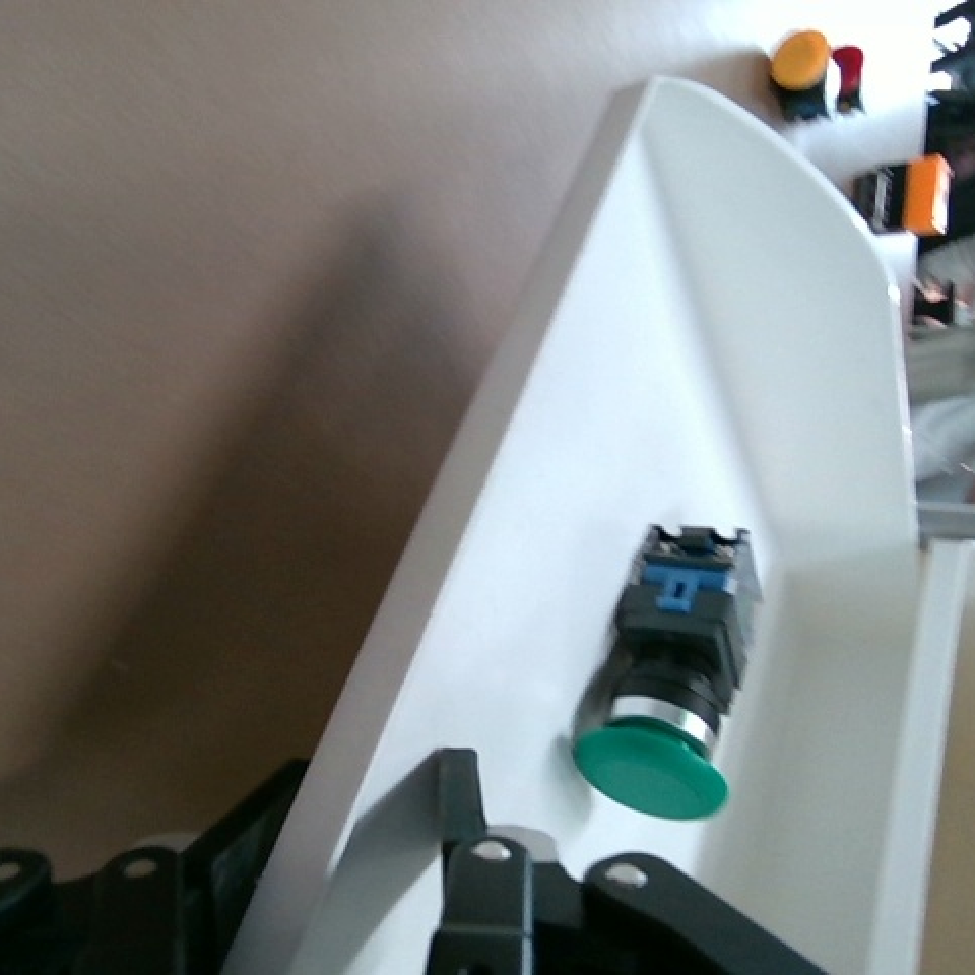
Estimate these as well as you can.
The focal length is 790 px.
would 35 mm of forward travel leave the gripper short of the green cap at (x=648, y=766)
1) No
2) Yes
1
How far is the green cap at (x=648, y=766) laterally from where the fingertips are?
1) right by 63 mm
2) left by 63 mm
1
